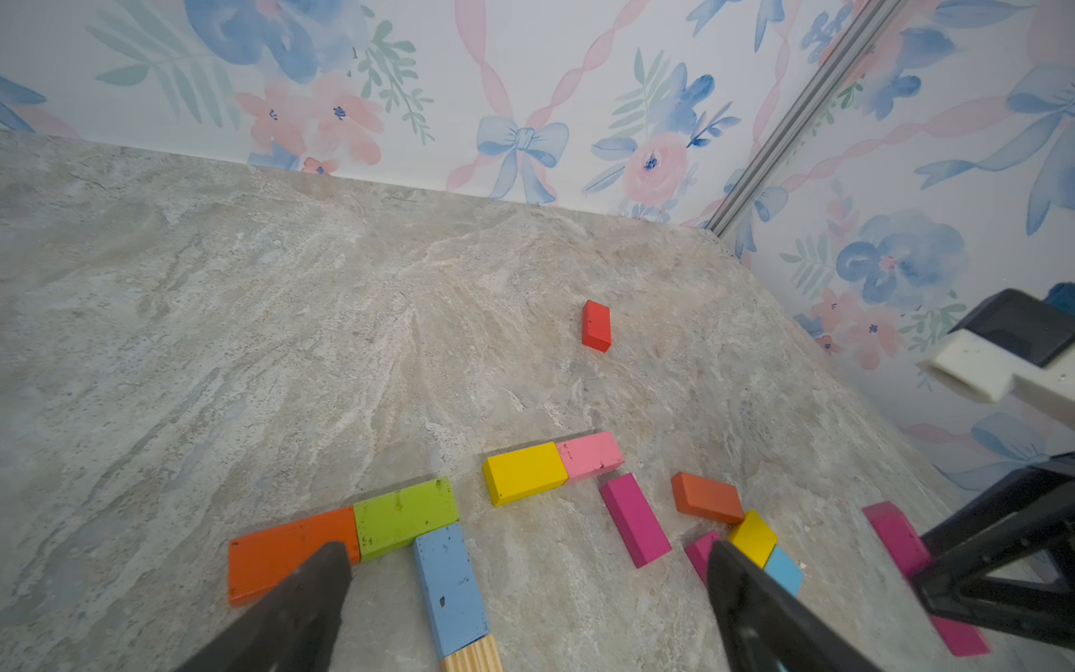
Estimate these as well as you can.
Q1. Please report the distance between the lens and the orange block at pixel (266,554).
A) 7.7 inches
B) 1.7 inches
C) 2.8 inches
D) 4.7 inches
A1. A) 7.7 inches

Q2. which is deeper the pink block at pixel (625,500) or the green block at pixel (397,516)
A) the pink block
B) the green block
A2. A) the pink block

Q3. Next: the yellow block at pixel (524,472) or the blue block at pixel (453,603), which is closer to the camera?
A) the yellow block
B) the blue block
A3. B) the blue block

